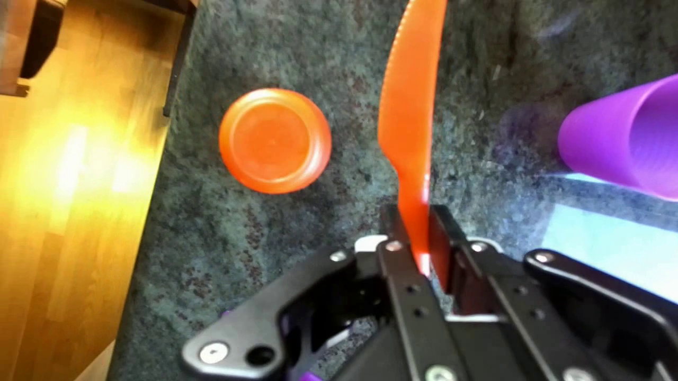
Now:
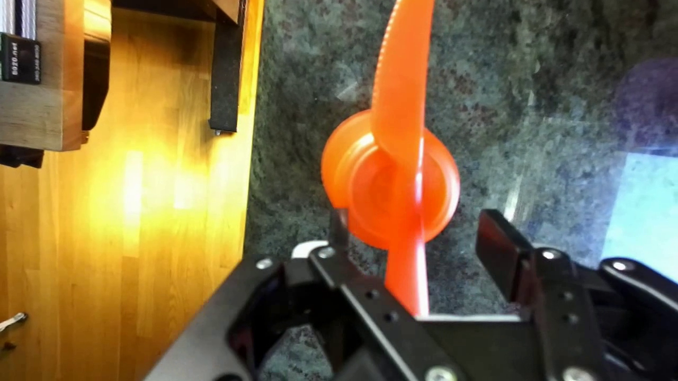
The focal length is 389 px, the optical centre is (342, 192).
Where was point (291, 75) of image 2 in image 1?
[215, 49]
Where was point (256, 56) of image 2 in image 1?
hidden
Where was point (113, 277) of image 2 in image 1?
[31, 252]
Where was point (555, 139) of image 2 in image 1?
hidden
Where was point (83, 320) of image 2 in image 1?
out of view
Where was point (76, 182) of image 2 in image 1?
[10, 147]
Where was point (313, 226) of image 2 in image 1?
[216, 184]
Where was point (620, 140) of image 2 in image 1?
[480, 153]
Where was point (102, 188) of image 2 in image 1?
[38, 157]
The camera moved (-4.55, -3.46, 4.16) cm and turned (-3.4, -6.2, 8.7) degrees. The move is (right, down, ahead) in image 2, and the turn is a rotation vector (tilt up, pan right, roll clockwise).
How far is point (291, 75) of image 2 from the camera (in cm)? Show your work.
Same point in image 1: (215, 49)
Lens distortion: small
Without the rotation = (215, 49) rotated by (3.4, 6.2, -8.7) degrees = (236, 45)
Shift in x = 236 - 291 = -55 px
Pixels from centre = 236 - 342 = -106 px
Depth = (focal length * move right - pixels from centre * move ahead) / shift = (389 * (-4.55) - (-106) * 4.16) / (-55) = (-1769.95 - (-440.96)) / (-55) = -1328.99 / (-55) = 24.2 cm
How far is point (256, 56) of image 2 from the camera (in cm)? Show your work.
Same point in image 1: hidden, so can't triangulate
Depth: about 112.7 cm
